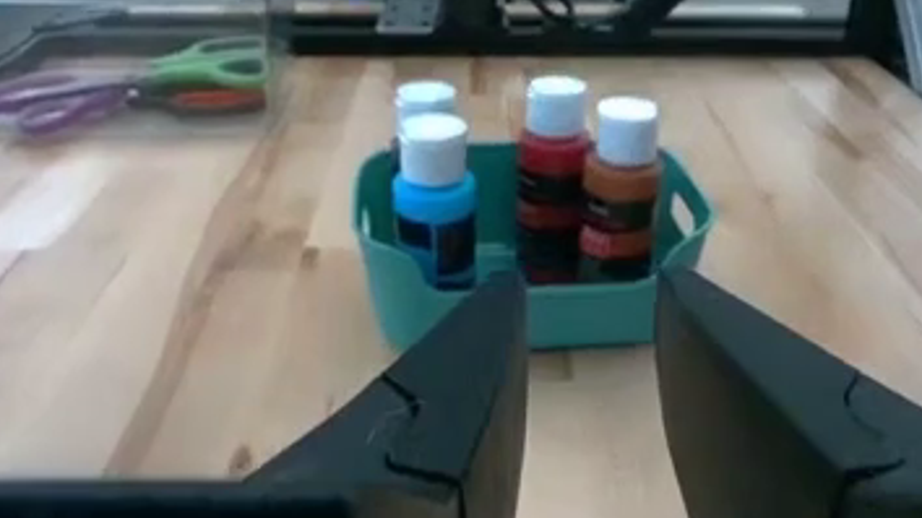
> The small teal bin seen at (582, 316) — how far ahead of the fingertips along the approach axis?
215 millimeters.
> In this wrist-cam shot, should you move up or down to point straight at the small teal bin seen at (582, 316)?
Down.
